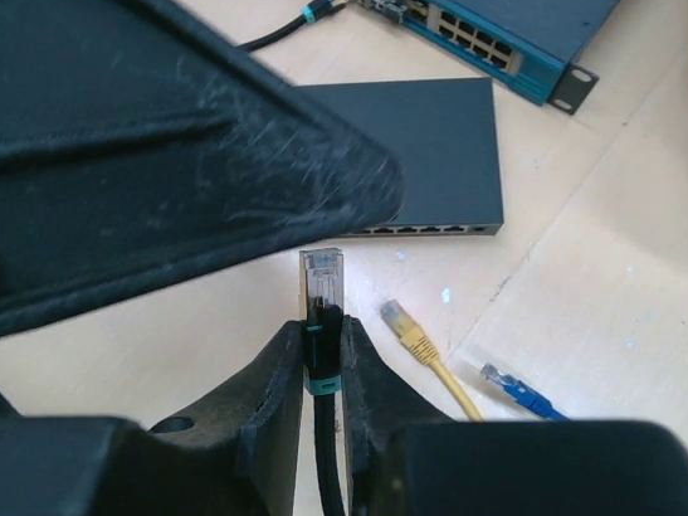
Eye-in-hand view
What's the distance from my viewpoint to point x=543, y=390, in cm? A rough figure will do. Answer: It's 29 centimetres away.
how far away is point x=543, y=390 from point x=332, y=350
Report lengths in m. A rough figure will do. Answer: Best guess: 0.19 metres.
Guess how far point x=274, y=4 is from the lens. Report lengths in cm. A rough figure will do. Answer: It's roughly 38 centimetres from the lens.
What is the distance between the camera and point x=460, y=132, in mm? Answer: About 310 millimetres from the camera.
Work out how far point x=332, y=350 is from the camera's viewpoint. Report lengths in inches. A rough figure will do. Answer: Estimated at 6 inches.
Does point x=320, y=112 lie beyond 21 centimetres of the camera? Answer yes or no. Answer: No.
